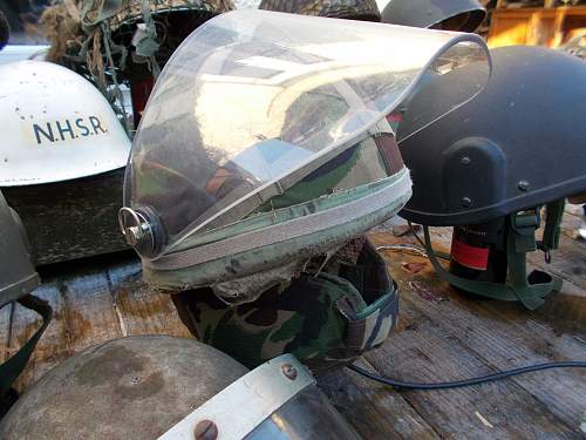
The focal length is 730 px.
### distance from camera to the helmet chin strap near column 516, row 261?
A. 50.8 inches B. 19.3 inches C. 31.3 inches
C.

